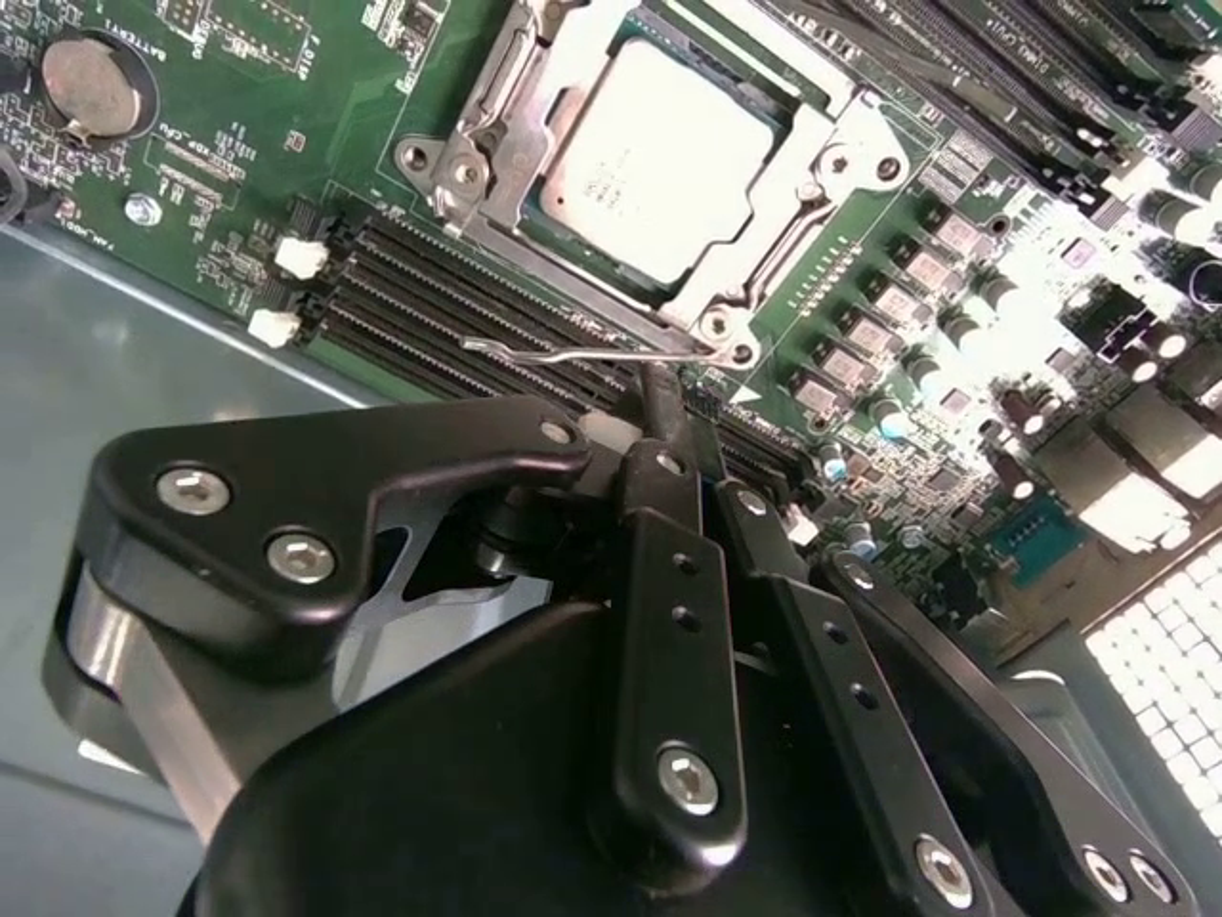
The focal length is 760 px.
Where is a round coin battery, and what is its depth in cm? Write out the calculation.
Location: (86, 83)
Edge pixels: (53, 110), (143, 61)
Apparent span = √((143 − 53)² + (110 − 61)²) = 102 px
True span ≈ 2.3 cm
Distance = focal length × true span / apparent span = 760 × 2.3 / 102 = 17.1 cm
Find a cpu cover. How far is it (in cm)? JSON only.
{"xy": [810, 182], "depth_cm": 17.3}
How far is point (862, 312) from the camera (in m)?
0.19
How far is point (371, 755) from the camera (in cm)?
6.1
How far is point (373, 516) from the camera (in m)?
0.08
